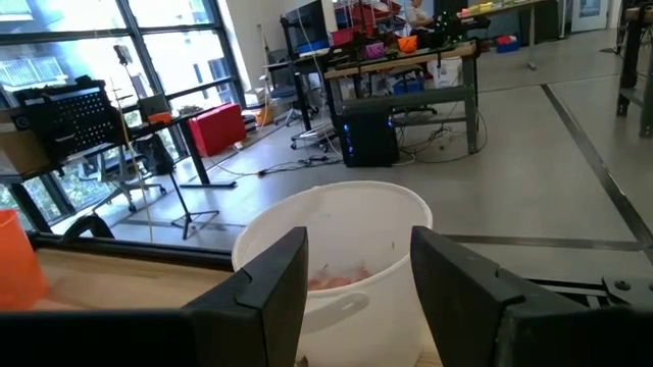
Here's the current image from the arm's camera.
### what's the real distance pixel [417, 85] to the white cup at pixel [332, 269]
321cm

### What's nearer the camera in this picture, the white cup at pixel [332, 269] or pixel [273, 86]?
The white cup at pixel [332, 269]

### Camera-to-pixel [258, 116] range?
551cm

### What's farther from the viewpoint: pixel [542, 37] or pixel [24, 201]?
Pixel [542, 37]

### I want to know how far pixel [623, 73] is from the camera.
280cm

### What's the depth to pixel [417, 85]?
322cm

### Kindly provide the distance between pixel [416, 155] and pixel [623, 73].
186cm

### Distance of pixel [416, 155] from camera < 560cm?
Yes

